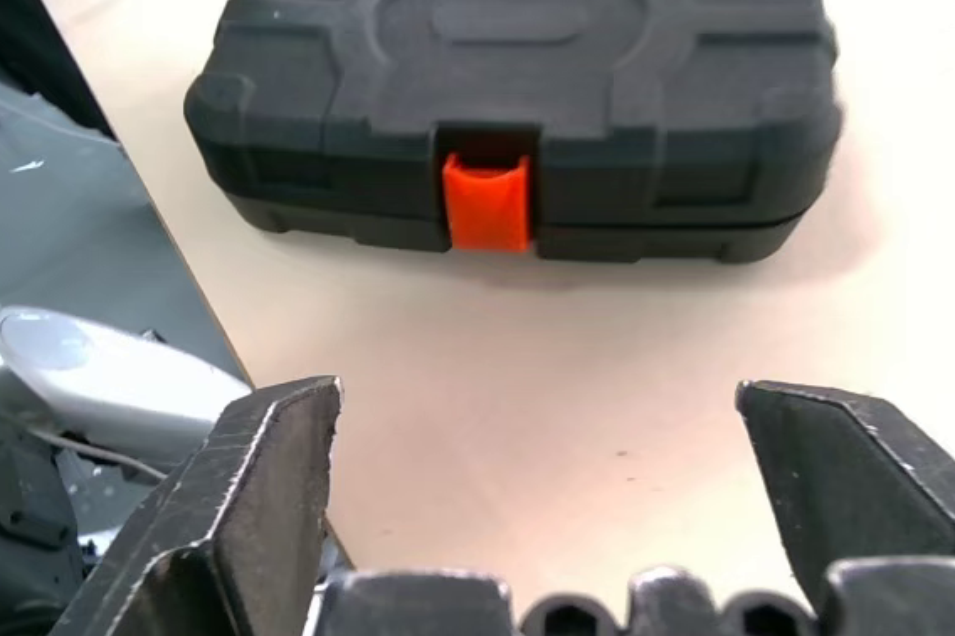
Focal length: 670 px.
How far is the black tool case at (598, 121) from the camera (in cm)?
23.1
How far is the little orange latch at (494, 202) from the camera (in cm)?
23.2
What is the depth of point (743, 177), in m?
0.217
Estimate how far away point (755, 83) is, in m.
0.220
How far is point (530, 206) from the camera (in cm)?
23.5
